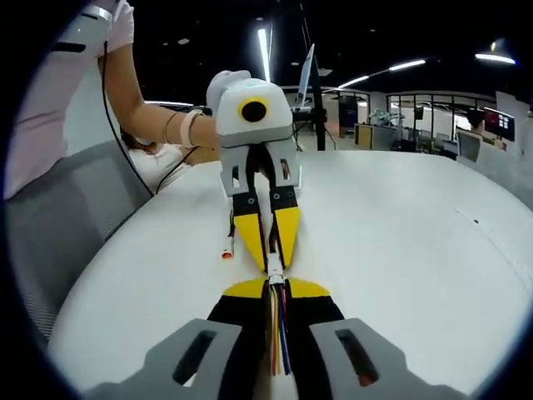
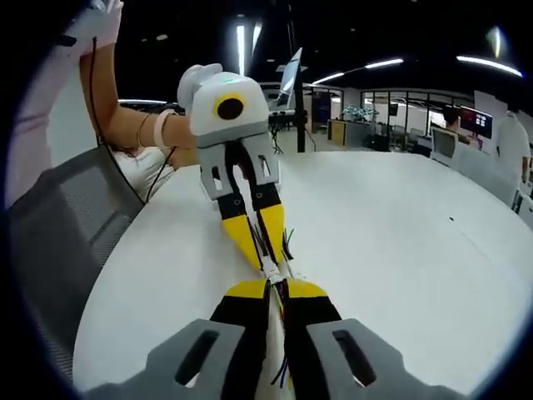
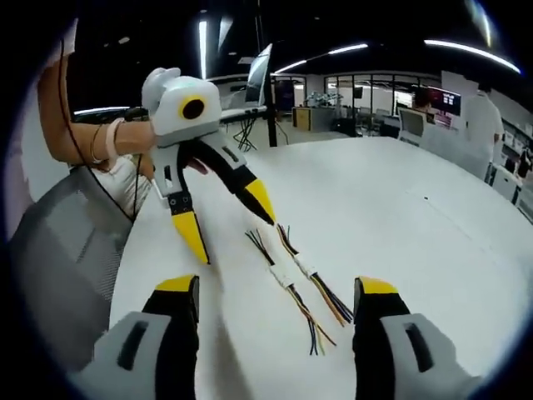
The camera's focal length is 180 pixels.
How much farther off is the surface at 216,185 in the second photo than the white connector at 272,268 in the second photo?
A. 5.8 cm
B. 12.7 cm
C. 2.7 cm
C.
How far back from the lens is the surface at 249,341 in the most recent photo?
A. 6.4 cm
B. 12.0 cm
B.
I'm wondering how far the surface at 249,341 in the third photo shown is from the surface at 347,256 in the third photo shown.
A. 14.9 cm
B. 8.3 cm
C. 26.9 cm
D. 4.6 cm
A.
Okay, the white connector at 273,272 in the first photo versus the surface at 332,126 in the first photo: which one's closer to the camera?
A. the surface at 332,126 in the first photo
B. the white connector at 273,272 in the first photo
B.
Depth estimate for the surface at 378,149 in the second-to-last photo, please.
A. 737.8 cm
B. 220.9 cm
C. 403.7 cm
C.
